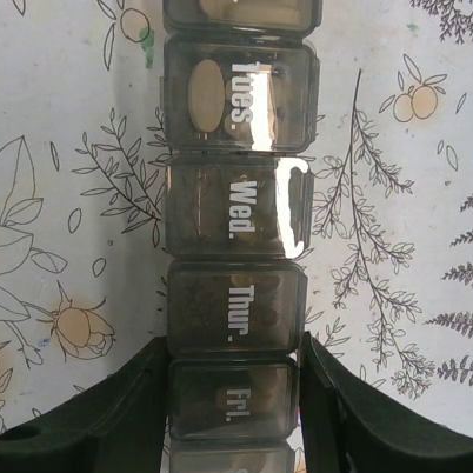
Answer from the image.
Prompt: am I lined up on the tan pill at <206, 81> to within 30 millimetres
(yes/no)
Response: no

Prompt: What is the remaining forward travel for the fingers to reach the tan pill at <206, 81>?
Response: 31 millimetres

